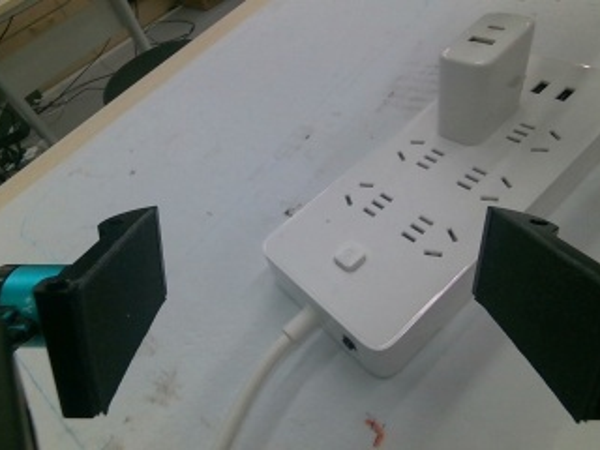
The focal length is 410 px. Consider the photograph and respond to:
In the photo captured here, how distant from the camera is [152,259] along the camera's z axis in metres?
0.098

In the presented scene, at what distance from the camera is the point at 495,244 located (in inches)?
3.98

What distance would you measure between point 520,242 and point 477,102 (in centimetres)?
13.8

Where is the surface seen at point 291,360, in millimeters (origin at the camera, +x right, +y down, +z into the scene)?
(-4, 67, 200)

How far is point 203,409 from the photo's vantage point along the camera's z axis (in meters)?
0.194

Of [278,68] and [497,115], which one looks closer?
[497,115]

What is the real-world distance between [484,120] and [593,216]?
7.4cm

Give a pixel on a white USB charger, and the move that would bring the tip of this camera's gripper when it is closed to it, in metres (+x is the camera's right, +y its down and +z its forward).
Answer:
(484, 79), offset (0.083, -0.077, 0.083)

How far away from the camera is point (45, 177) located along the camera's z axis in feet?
1.187

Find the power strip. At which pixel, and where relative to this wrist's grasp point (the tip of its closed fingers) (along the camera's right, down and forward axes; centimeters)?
(447, 197), offset (6.8, -2.1, 9.2)

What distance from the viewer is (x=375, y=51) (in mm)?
365

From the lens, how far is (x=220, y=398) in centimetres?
19.6

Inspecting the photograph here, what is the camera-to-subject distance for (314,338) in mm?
205

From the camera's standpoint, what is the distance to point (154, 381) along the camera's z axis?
0.685 feet

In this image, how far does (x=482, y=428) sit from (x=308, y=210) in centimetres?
12.5

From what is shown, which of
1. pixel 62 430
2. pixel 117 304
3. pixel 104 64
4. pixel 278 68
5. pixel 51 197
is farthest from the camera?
pixel 104 64

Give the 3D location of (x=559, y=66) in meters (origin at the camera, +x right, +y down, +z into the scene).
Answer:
(0.156, -0.095, 0.250)

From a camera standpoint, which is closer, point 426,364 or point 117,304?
point 117,304

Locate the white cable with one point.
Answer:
[265,374]

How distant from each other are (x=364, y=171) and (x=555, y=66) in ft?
0.449
